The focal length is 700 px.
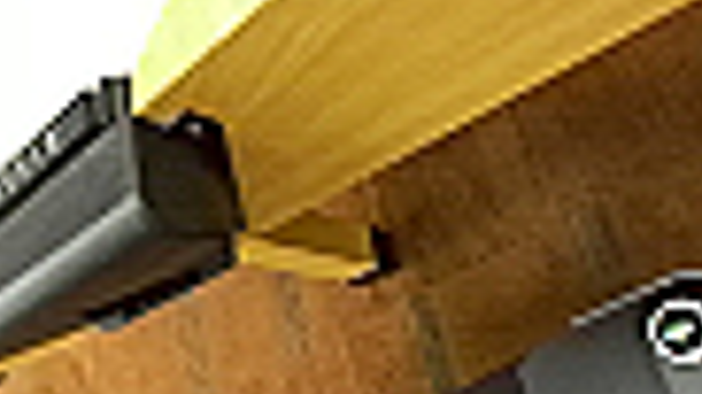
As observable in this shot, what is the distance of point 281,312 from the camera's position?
1.356 metres

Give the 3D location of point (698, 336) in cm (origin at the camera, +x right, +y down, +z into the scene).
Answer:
(29.3, 11.7, 56.8)

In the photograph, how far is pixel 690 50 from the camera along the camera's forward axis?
0.900 metres

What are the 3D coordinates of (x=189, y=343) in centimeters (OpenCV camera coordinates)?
(-36.2, 33.1, 155.9)

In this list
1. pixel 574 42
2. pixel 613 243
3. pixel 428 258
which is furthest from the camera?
pixel 428 258

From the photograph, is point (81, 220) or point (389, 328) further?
point (389, 328)

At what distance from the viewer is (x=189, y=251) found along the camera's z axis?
304 millimetres

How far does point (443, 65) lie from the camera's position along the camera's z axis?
288 millimetres

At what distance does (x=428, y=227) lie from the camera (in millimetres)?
1145

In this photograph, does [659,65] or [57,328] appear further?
[659,65]

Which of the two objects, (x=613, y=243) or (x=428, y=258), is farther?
(x=428, y=258)

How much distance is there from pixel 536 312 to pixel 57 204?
783 mm

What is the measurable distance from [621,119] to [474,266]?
30.1 cm

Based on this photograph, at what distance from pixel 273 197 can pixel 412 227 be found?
800 millimetres

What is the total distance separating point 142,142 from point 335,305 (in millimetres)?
988

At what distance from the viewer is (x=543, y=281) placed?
3.202ft

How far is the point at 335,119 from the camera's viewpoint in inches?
12.49

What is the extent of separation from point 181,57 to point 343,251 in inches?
31.15

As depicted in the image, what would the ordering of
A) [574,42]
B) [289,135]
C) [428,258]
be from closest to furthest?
[574,42], [289,135], [428,258]

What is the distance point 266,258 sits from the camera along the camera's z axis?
997mm

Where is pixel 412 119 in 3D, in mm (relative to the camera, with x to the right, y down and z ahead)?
(29, -35, 323)

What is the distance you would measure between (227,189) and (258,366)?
1113 mm

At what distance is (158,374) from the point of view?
1.621 meters
